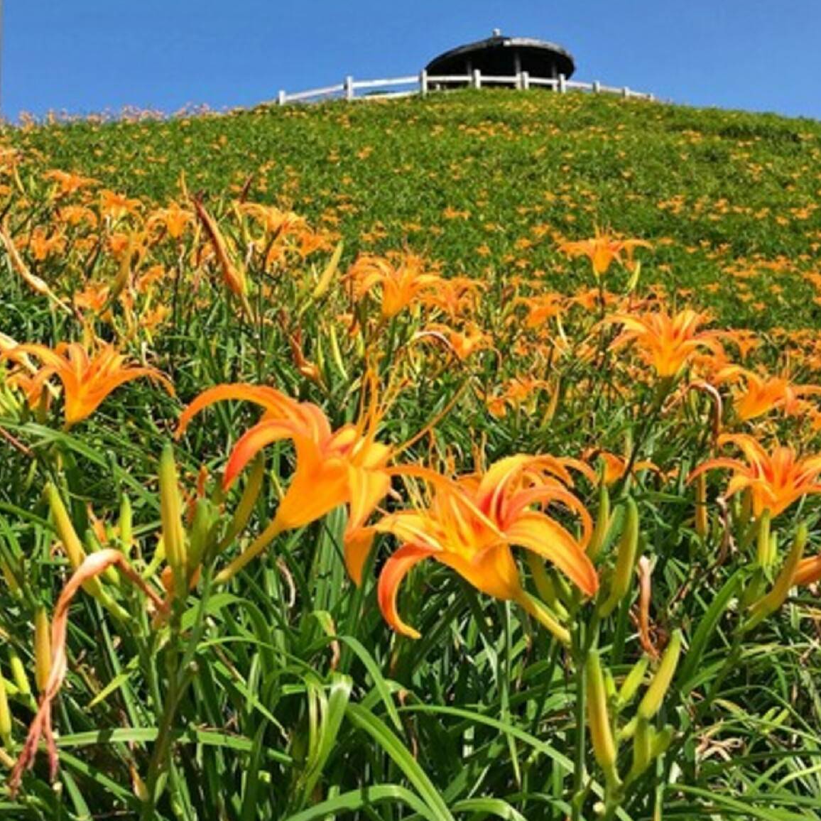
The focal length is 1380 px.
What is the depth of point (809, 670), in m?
0.80
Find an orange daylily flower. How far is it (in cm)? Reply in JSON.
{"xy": [484, 536], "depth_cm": 69.6}
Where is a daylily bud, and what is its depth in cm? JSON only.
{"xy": [172, 517], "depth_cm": 69.8}
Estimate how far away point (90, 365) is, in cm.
74.2
